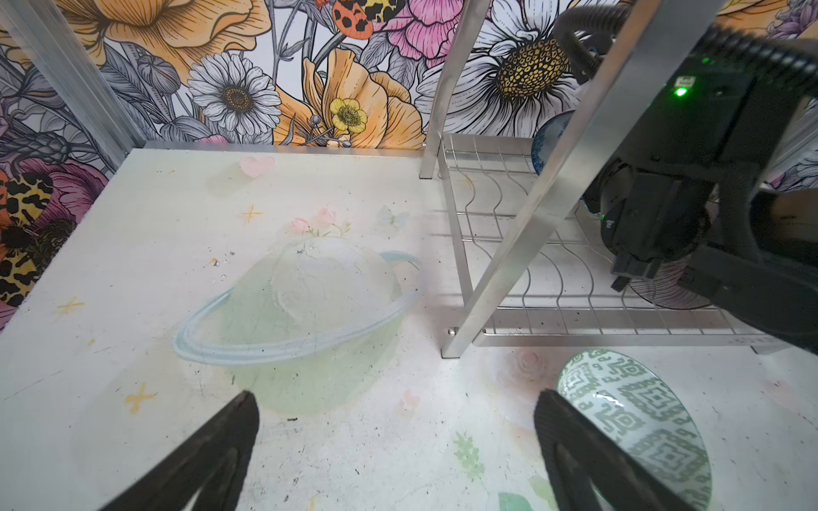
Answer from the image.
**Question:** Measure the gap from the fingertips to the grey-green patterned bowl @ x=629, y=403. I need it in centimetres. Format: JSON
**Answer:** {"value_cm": 29.9}

